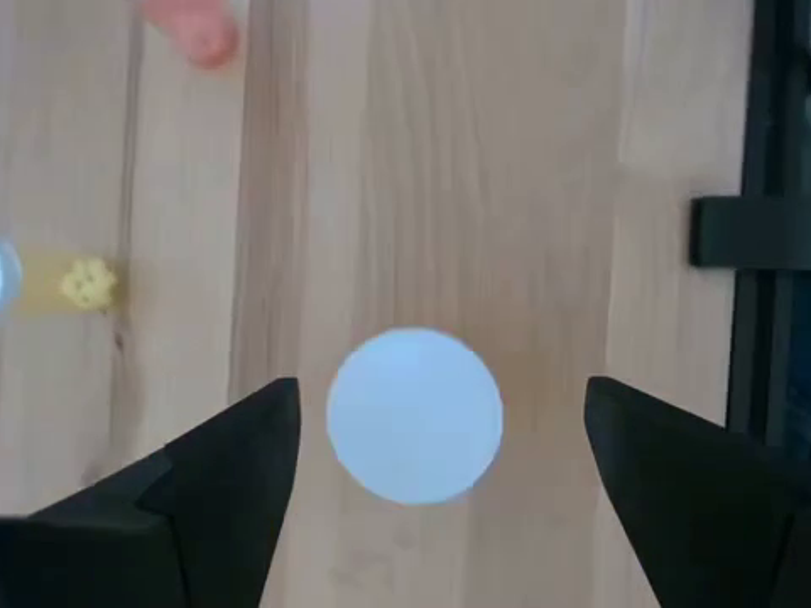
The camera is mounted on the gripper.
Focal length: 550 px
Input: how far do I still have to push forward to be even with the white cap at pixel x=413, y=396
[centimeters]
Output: 2.6
